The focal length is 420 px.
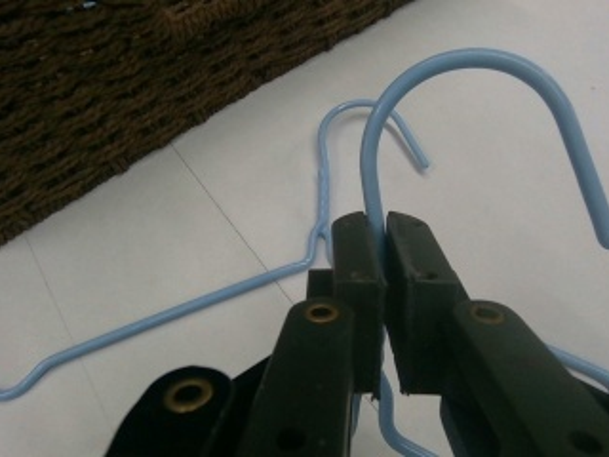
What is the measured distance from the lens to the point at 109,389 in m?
0.19

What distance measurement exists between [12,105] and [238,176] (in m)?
0.10

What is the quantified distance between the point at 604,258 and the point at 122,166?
0.26m

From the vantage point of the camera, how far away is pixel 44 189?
227 millimetres

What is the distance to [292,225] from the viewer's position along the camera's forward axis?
0.22 metres

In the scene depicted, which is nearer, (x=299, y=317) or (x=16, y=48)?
(x=299, y=317)

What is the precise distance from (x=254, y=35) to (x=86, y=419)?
0.21 m

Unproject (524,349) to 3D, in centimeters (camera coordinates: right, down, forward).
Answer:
(3.4, 1.8, 6.0)

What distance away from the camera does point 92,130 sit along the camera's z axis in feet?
0.73

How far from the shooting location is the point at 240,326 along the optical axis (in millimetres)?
195

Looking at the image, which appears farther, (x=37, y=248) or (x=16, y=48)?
(x=37, y=248)

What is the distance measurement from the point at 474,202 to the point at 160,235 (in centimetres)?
16.5

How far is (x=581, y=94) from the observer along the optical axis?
0.23 metres

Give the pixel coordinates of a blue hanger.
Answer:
(486, 59)

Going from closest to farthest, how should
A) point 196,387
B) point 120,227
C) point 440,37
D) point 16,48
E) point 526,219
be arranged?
point 196,387
point 16,48
point 526,219
point 120,227
point 440,37

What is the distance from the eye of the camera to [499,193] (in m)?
0.21

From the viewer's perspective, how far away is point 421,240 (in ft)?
0.30

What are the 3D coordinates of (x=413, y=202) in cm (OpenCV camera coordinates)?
(5.7, -1.3, 21.3)
